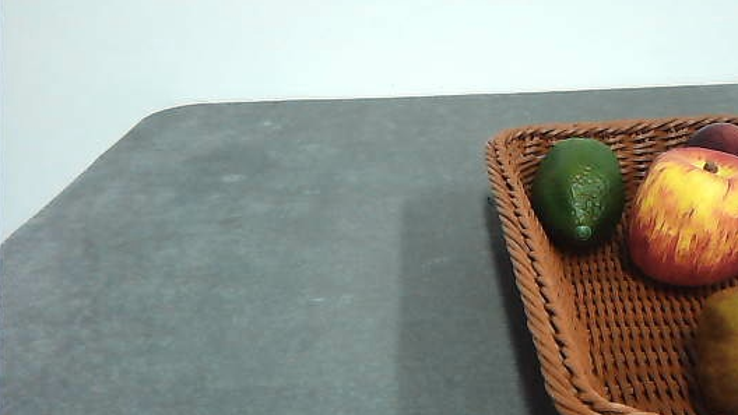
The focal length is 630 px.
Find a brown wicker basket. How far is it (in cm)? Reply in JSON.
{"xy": [612, 330], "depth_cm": 32.4}
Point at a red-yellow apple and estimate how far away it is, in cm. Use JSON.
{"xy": [699, 211], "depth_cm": 31.3}
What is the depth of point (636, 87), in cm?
70.1
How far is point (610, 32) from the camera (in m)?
0.663
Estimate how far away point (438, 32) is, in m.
0.653
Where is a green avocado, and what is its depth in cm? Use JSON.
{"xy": [577, 194], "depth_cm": 36.0}
